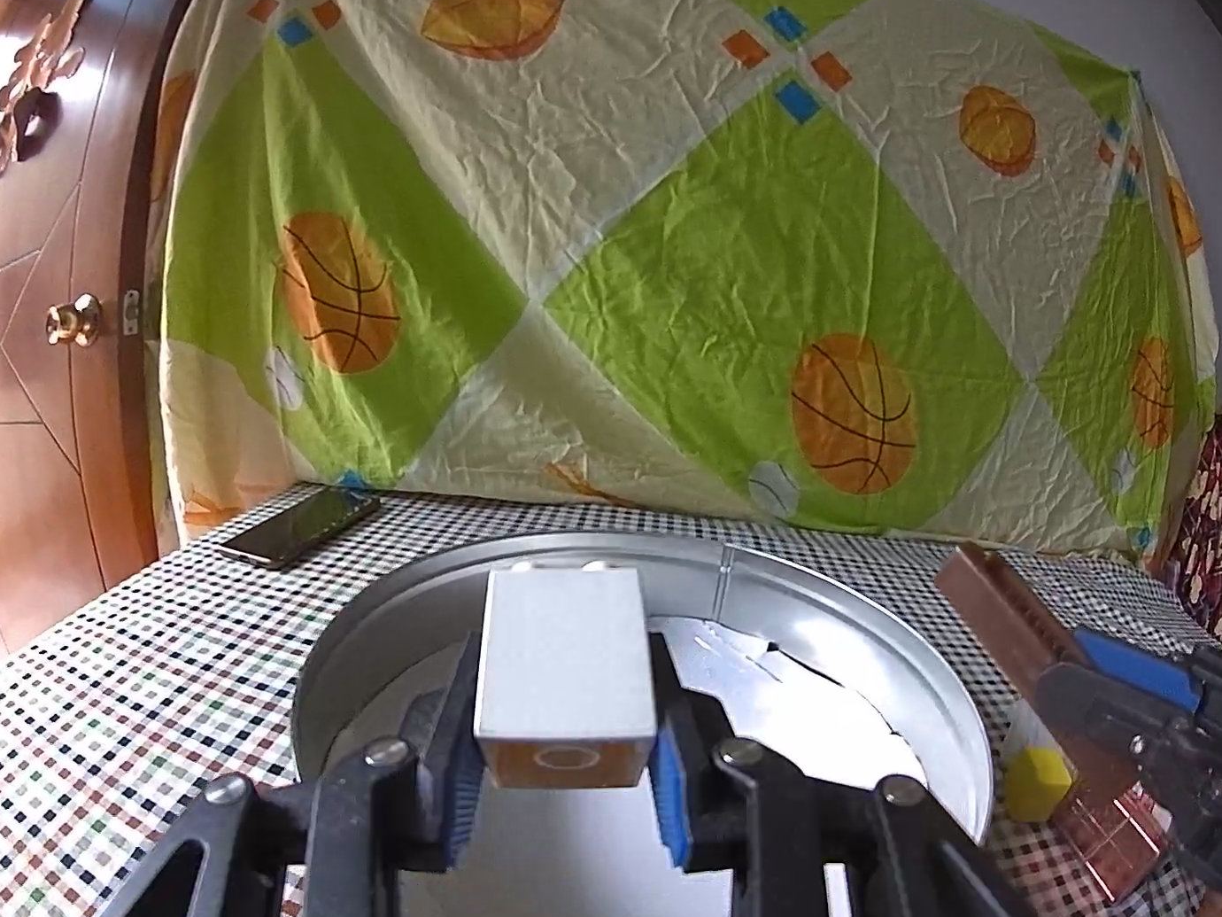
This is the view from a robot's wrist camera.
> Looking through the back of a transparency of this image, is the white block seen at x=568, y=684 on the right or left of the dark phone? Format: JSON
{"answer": "left"}
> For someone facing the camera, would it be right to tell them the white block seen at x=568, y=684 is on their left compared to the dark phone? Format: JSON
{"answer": "yes"}
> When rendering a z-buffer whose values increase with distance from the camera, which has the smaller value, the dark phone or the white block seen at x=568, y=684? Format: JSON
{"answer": "the white block"}
